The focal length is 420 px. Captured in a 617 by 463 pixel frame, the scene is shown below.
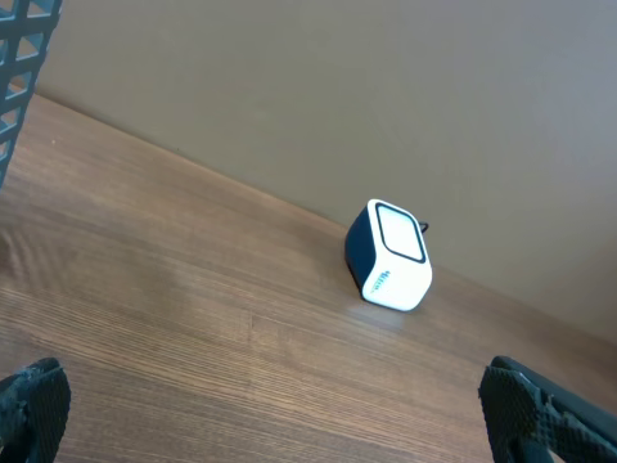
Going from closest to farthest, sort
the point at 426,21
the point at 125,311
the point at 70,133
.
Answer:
the point at 125,311, the point at 70,133, the point at 426,21

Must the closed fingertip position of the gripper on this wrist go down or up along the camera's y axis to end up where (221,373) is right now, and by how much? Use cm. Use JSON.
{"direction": "down", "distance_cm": 7.5}

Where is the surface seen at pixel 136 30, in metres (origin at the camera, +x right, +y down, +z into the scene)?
(-0.215, -0.251, 0.504)

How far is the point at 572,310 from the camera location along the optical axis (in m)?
0.835

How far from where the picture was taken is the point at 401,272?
1.663ft

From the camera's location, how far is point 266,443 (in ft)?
0.939

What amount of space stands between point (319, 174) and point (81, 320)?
0.417 m

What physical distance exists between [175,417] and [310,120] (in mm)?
433

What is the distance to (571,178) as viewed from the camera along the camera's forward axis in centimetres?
67.6

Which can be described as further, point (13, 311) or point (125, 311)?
point (125, 311)

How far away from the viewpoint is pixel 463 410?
437mm

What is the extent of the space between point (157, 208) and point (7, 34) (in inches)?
10.51

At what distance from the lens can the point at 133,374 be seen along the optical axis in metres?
0.274

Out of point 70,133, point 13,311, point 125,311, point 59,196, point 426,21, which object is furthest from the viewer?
point 426,21

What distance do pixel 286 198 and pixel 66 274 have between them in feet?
1.244

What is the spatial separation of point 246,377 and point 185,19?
0.429m

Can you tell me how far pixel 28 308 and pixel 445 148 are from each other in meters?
0.558

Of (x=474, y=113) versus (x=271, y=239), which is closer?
(x=271, y=239)

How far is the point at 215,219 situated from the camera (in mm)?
493

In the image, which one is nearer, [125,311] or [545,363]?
[125,311]

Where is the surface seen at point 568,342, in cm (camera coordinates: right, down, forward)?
(46.0, 19.8, 76.9)

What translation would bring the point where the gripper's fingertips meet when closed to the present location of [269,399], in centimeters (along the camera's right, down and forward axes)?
(-2.3, 9.5, 22.4)

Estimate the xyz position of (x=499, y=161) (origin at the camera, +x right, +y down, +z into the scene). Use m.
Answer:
(0.286, -0.106, 0.649)

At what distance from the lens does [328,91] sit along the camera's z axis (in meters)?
0.568

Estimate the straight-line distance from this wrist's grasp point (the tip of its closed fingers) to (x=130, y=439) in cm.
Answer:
19.7

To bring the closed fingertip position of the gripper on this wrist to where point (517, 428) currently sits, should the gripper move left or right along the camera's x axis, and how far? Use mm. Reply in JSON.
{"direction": "right", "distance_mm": 49}

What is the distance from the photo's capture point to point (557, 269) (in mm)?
776
